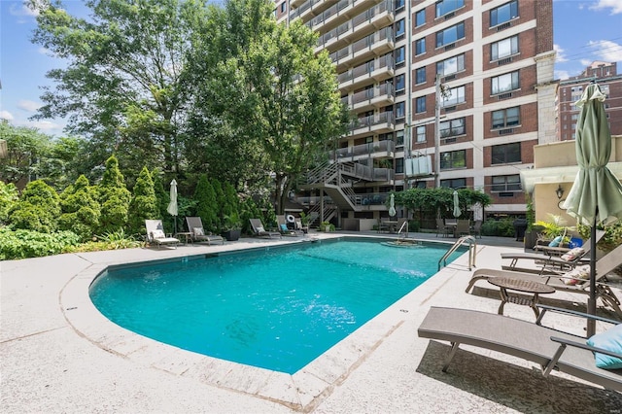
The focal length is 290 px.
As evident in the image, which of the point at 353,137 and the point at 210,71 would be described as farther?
the point at 353,137

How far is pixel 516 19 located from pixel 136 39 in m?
25.7

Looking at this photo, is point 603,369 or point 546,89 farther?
point 546,89

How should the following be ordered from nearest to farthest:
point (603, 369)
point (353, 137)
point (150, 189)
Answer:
1. point (603, 369)
2. point (150, 189)
3. point (353, 137)

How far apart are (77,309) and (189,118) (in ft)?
51.9

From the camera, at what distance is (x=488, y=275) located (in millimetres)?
4637

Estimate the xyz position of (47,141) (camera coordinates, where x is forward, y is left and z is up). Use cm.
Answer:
(2611, 2365, 588)

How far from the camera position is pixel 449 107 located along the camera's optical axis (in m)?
24.2

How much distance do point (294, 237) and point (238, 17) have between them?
13.5m

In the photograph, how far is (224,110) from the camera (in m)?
16.6

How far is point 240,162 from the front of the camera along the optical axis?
57.3 ft

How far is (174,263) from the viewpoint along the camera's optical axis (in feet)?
30.6

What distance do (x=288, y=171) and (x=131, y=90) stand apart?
1135 centimetres

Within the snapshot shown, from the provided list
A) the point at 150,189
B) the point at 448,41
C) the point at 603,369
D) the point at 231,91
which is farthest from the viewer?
the point at 448,41

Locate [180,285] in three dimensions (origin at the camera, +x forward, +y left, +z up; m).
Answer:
(7.00, 3.14, -1.88)

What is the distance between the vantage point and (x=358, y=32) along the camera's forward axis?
1120 inches

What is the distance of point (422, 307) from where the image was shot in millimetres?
4289

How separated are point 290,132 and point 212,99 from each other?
4.67 metres

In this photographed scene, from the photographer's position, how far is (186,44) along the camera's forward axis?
19156mm

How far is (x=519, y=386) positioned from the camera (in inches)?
94.5

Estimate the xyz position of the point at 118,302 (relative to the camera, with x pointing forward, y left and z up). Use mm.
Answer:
(5613, 3718, -1845)

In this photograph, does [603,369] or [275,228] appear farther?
[275,228]

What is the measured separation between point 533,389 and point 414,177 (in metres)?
22.6
